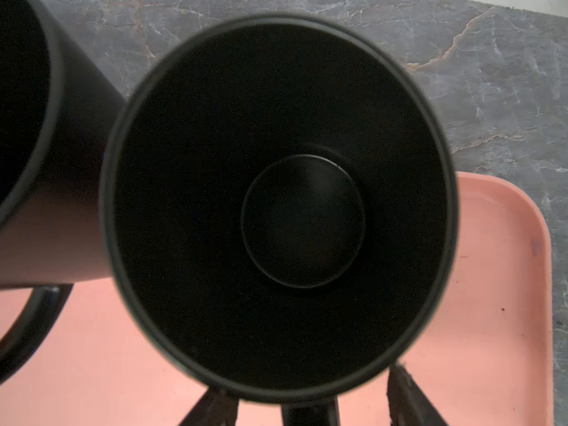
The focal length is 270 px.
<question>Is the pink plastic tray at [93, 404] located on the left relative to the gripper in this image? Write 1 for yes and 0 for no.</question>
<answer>1</answer>
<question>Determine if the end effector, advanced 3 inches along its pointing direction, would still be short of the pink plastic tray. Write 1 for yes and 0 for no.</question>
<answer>0</answer>
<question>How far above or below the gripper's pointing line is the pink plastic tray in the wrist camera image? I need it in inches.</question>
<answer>Down 2.3 inches</answer>
